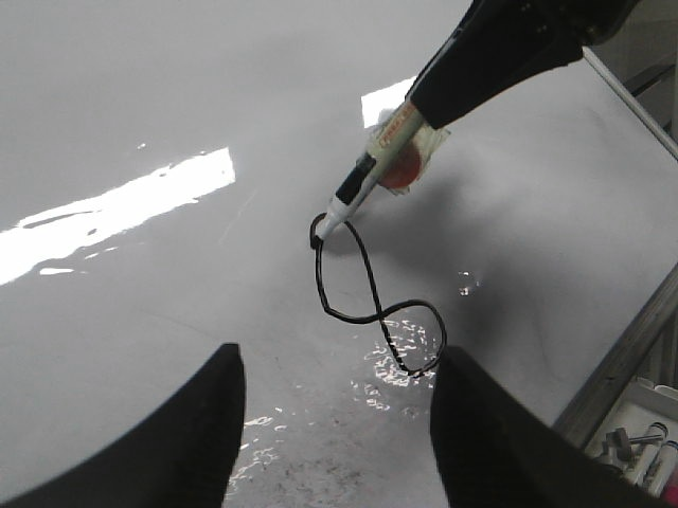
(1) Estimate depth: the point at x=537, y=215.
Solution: ~39.4 cm
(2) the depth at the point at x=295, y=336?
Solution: ~25.6 cm
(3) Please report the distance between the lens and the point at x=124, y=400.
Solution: ~20.9 cm
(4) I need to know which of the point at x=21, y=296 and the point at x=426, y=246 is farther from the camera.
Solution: the point at x=426, y=246
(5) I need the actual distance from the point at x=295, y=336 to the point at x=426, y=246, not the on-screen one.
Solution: ~11.2 cm
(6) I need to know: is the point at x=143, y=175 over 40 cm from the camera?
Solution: no
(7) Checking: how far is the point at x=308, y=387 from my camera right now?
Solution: ~24.7 cm
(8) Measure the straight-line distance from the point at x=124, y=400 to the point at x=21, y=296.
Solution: ~5.8 cm
